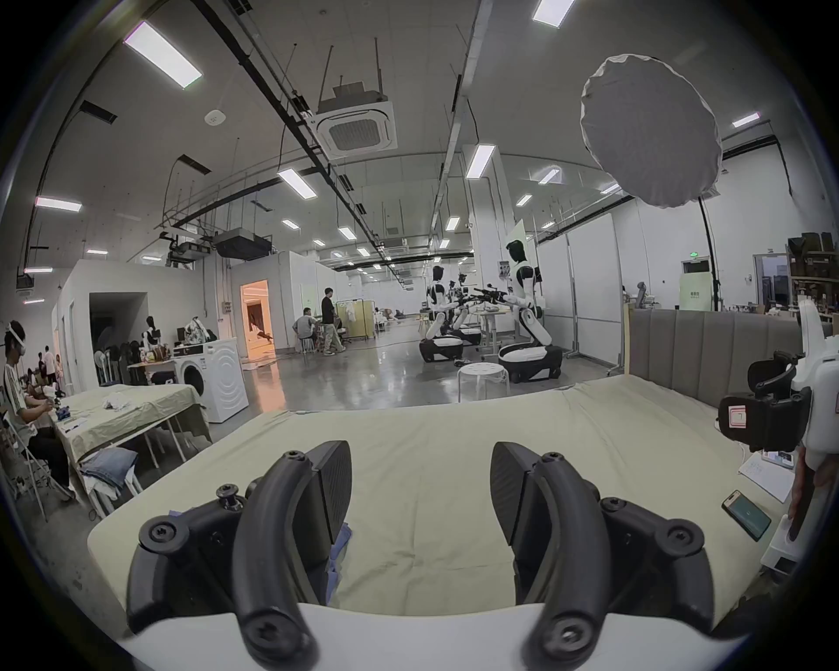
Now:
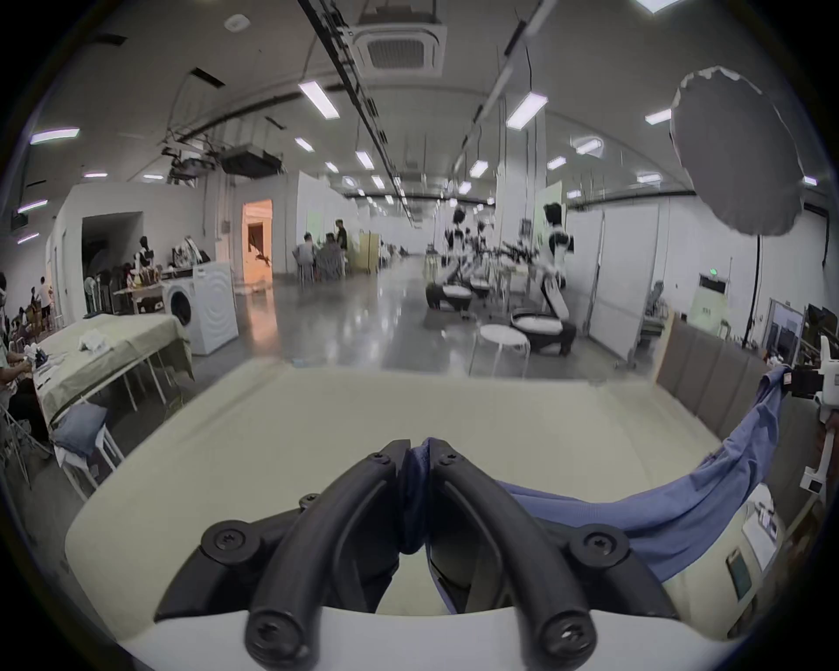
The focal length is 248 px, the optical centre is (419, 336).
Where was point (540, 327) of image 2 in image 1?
[525, 356]
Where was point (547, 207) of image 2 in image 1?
[509, 246]
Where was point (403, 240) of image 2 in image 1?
[397, 303]
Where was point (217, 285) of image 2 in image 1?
[226, 359]
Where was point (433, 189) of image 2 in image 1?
[416, 250]
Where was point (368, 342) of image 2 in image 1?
[376, 401]
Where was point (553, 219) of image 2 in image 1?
[517, 255]
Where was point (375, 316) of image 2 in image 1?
[380, 379]
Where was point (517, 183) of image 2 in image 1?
[489, 228]
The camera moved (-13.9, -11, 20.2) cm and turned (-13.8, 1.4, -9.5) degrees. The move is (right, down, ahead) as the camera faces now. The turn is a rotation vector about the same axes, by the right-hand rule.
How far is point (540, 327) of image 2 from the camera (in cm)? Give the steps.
Match in image 1: (525, 356)
Lens distortion: too large to triangulate
Depth by eye ≈ 231.9 cm
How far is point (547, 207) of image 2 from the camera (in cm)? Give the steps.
Match in image 1: (509, 246)
Lens distortion: too large to triangulate
Depth by eye ≈ 211.7 cm
